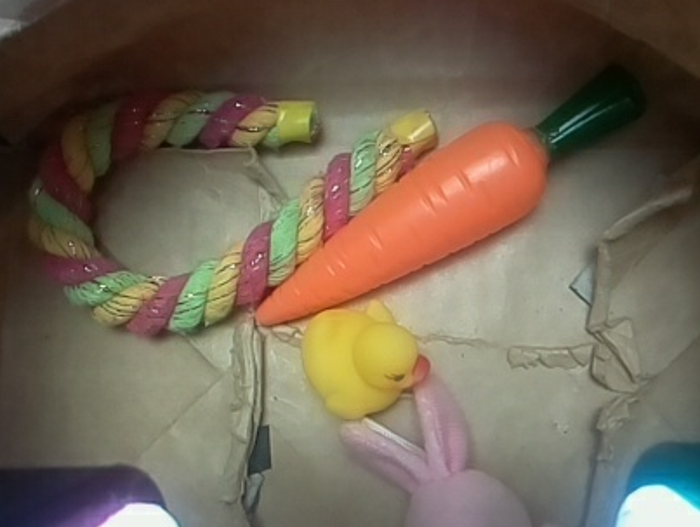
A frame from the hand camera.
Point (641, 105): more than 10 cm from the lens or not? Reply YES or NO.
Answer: YES
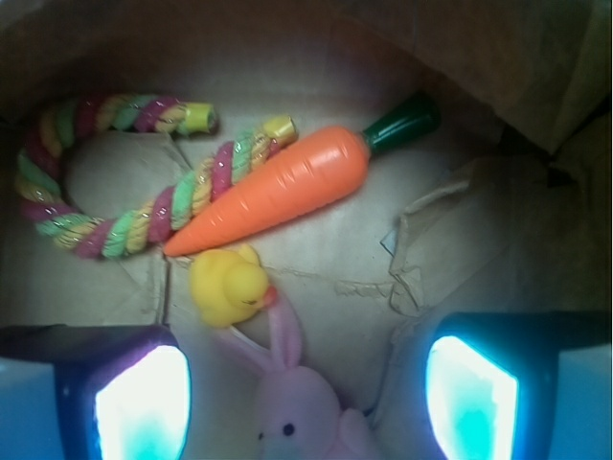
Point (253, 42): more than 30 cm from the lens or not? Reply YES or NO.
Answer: NO
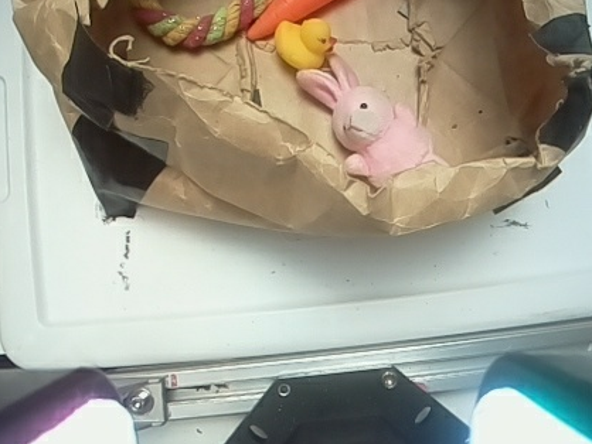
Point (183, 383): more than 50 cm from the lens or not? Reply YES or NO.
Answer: NO
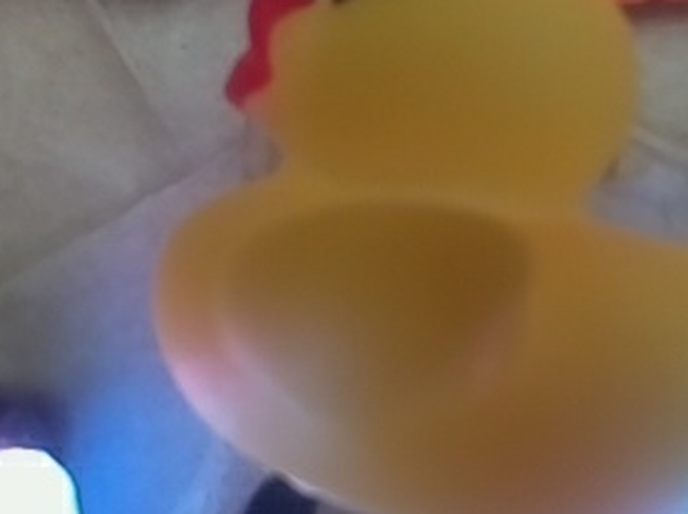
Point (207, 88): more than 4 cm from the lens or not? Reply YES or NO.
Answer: YES
